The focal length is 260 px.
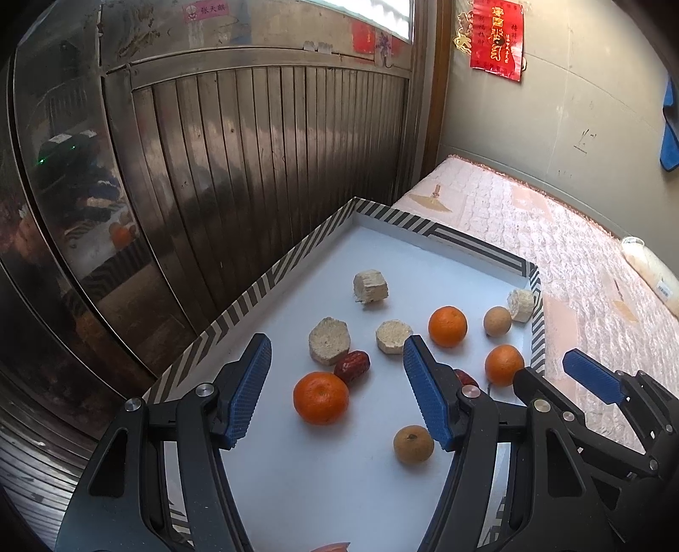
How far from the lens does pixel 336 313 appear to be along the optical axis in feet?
0.709

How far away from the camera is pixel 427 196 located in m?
0.387

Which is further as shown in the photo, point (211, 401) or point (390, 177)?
point (390, 177)

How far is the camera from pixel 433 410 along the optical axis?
7.6 cm

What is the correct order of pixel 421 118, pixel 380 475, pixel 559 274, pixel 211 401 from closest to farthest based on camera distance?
pixel 211 401 < pixel 380 475 < pixel 559 274 < pixel 421 118

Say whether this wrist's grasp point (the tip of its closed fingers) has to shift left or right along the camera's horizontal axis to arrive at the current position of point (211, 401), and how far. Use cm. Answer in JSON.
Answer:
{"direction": "left", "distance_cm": 3.9}

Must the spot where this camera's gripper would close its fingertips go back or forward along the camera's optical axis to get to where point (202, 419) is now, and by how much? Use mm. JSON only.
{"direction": "back", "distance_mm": 70}

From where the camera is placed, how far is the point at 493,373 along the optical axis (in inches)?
6.10

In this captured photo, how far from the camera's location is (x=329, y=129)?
1.138 feet

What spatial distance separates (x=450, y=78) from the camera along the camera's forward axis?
575 mm

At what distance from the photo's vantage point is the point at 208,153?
0.679ft

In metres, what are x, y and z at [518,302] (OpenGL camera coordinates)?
(0.165, -0.022, -0.194)

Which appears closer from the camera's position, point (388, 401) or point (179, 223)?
point (388, 401)

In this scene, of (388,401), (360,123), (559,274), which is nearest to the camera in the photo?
(388,401)

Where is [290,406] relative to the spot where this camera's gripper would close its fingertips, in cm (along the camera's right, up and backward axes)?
(-3.0, -5.1, -2.6)

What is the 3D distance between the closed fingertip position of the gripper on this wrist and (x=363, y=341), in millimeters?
71

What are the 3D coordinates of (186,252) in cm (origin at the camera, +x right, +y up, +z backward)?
(-14.8, 2.5, -23.0)

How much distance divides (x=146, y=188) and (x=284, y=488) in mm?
238

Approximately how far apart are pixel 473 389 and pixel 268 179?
29.8 cm

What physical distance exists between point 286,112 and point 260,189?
0.101 m

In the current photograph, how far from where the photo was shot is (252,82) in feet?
0.666

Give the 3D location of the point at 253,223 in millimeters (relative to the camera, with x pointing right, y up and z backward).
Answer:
(-99, 66, -303)

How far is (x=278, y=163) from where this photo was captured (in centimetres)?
29.6

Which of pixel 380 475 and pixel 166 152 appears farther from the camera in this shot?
pixel 166 152

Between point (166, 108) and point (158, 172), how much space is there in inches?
2.19

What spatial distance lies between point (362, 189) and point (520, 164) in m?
0.555

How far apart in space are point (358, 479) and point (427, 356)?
96 mm
